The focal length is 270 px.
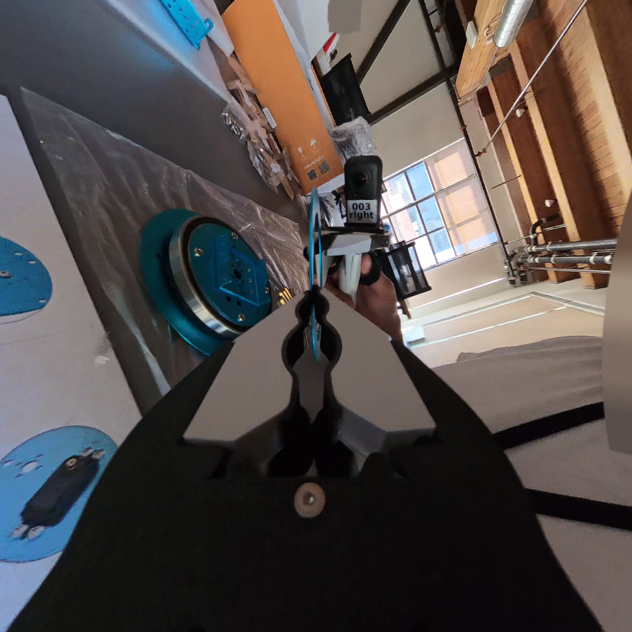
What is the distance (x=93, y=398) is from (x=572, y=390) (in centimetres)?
40.1

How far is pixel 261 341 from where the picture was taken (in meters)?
0.10

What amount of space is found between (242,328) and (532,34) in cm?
572.6

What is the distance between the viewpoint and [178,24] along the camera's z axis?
277 millimetres

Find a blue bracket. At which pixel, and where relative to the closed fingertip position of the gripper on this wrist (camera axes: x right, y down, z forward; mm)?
(186, 18), offset (-133, -292, 121)

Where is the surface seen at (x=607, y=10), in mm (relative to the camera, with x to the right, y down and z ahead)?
(2702, -2839, 2461)

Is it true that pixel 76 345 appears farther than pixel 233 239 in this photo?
No

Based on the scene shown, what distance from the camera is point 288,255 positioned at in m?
0.35

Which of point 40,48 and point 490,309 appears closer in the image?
point 40,48

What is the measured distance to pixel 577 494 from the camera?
0.681 feet

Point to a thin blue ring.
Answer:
[314, 225]

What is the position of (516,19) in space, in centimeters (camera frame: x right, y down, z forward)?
(228.7, -338.1, 302.8)

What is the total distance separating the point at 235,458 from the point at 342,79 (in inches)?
103.34

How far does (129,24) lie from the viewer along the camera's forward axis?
0.700ft

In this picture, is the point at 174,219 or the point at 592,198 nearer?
the point at 174,219

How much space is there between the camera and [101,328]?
124mm

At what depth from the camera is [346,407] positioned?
7.2cm

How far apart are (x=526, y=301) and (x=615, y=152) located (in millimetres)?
2451

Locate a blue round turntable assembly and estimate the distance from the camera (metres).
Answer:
(219, 273), 0.176 metres

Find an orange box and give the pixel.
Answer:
(283,85)

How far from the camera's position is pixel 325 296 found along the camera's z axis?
12.3cm
